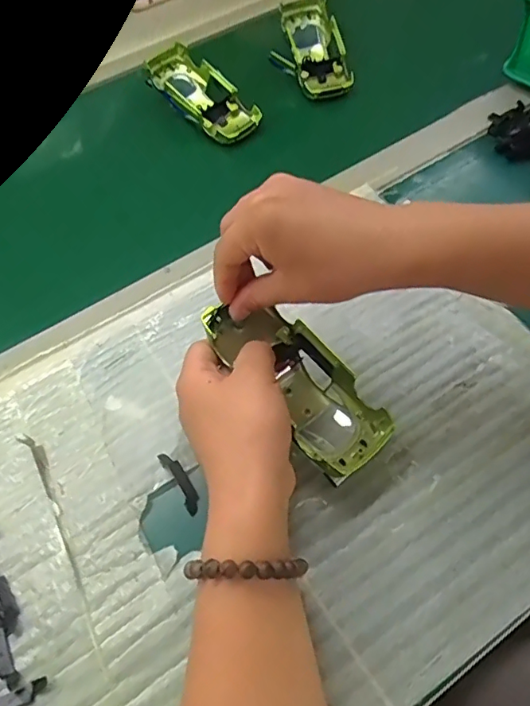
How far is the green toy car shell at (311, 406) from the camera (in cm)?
32.9
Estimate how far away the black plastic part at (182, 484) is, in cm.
32.1
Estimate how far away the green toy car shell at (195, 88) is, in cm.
53.8
